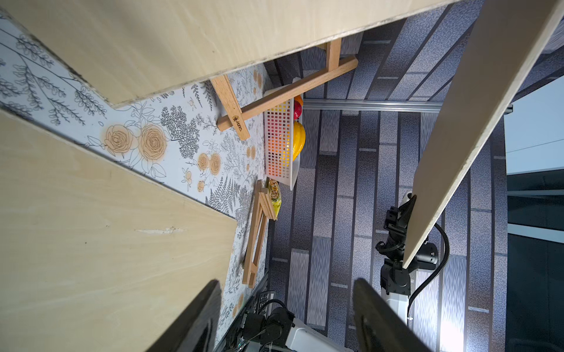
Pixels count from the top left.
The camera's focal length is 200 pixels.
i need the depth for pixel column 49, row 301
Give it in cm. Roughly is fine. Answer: 14 cm
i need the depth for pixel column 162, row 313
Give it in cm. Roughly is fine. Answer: 26 cm
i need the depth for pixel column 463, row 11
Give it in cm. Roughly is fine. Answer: 45 cm
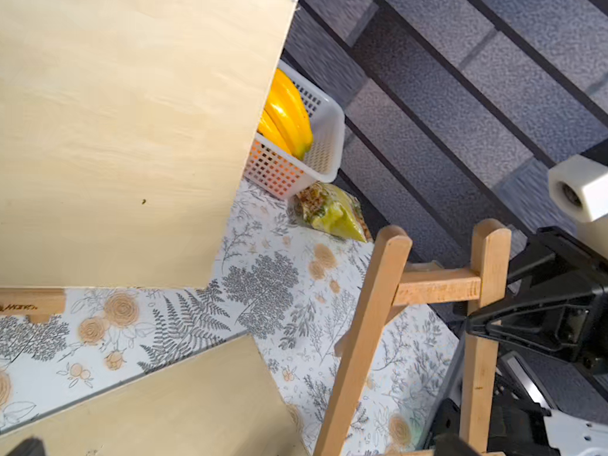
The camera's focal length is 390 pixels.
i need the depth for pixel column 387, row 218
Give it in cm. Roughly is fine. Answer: 87 cm
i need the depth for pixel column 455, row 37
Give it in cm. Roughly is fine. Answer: 70 cm
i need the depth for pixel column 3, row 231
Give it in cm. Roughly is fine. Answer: 29 cm
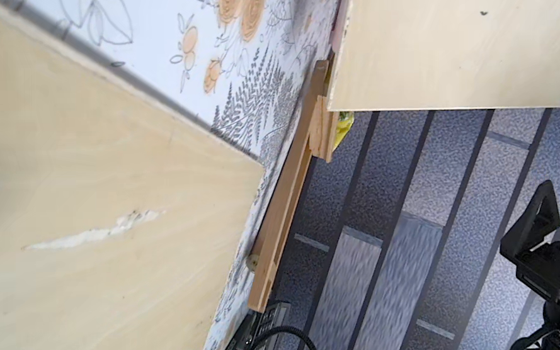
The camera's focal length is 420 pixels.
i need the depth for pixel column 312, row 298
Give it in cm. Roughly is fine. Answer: 89 cm
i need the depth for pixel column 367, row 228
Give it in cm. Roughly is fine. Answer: 84 cm
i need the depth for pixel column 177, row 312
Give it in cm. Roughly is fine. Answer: 28 cm
